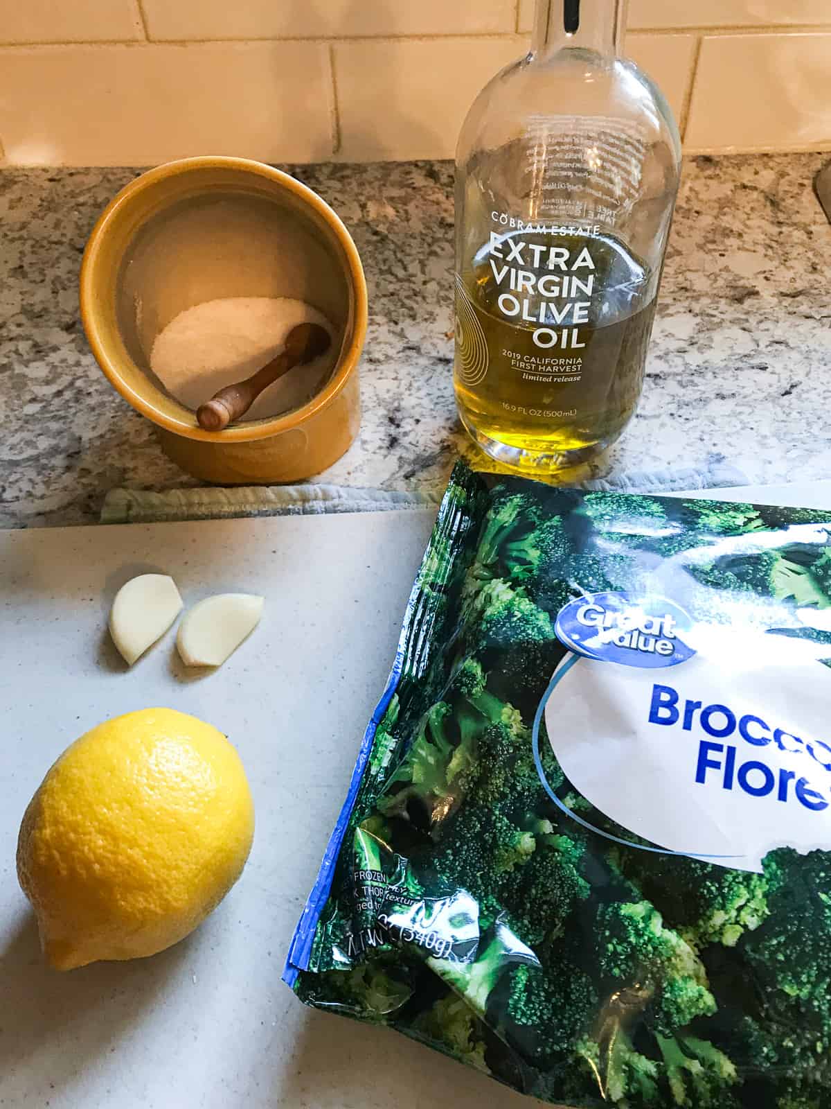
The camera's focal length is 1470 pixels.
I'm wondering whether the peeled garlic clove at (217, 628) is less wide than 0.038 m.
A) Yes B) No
A) Yes
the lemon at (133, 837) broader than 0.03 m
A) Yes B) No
A) Yes
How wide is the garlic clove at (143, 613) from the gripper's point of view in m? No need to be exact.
0.02 m
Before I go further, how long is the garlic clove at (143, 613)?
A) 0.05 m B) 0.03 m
B) 0.03 m
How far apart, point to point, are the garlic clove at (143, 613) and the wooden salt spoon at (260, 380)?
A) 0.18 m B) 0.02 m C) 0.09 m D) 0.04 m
C) 0.09 m
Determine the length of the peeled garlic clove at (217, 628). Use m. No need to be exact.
0.03 m
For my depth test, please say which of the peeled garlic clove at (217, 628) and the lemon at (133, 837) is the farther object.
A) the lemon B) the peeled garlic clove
B) the peeled garlic clove
